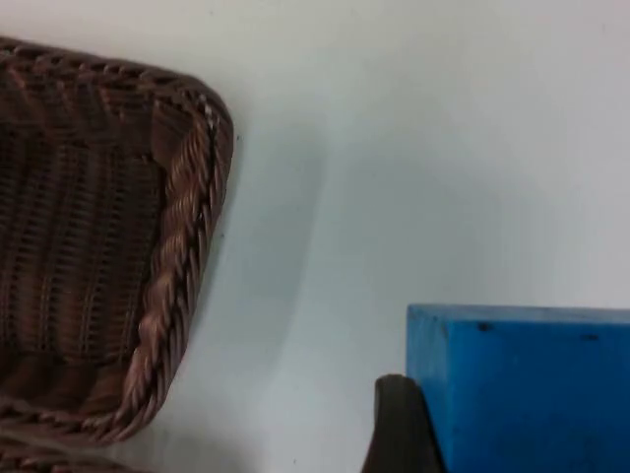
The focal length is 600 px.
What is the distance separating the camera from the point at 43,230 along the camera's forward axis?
1.166 feet

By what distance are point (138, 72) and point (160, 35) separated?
9.0 cm

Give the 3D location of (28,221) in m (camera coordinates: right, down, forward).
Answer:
(-0.168, -0.019, 0.357)

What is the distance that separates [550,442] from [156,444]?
30.0 centimetres

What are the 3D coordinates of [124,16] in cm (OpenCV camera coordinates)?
(-12.4, -15.5, 39.6)

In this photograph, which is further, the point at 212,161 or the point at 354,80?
the point at 354,80

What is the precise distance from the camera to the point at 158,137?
0.349 metres

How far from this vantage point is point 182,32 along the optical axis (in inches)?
15.52

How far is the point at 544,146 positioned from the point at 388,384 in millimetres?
313

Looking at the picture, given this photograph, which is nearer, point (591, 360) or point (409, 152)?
point (591, 360)

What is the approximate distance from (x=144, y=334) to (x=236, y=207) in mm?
100

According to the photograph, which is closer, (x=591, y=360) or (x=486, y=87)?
(x=591, y=360)

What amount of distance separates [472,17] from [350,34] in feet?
0.264

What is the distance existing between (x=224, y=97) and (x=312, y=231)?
0.343ft

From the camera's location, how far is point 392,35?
15.53 inches

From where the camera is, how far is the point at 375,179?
1.234ft

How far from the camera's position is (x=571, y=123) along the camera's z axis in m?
0.383

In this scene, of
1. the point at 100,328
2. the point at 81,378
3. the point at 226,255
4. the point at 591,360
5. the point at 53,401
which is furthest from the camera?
the point at 226,255

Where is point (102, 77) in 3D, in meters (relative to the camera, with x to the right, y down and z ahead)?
(-0.111, -0.093, 0.318)

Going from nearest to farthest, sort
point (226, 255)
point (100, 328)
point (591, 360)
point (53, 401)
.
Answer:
point (591, 360) < point (53, 401) < point (100, 328) < point (226, 255)

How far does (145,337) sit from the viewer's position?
0.312 metres

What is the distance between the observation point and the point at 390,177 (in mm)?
376

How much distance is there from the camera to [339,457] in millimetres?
345
